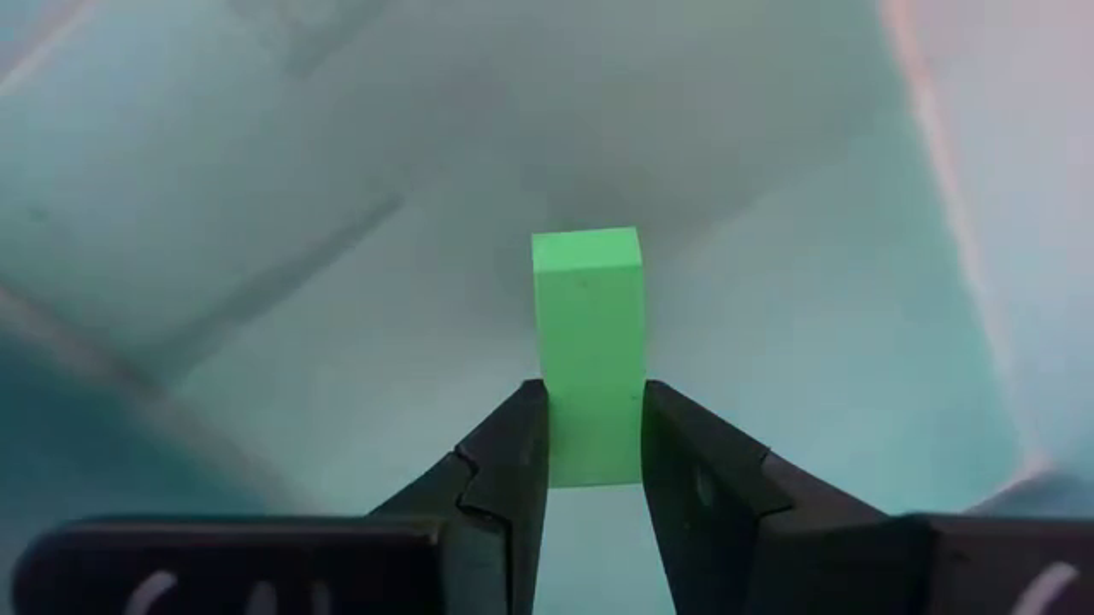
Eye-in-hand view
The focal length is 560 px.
Estimate the green eraser located at (587,262)'s real width, not how big it looks in the image. In m, please. Answer in a sentence.
The true width of the green eraser located at (587,262) is 0.018 m.
Need to know how long the green eraser located at (587,262) is before moving on. In m, please. Answer in a sentence.
In the real world, the longest dimension of the green eraser located at (587,262) is about 0.048 m.
Where along the depth axis is the green eraser located at (587,262), counting from the camera? In m, please. Answer in a sentence.
The green eraser located at (587,262) sits 0.094 m from the camera.
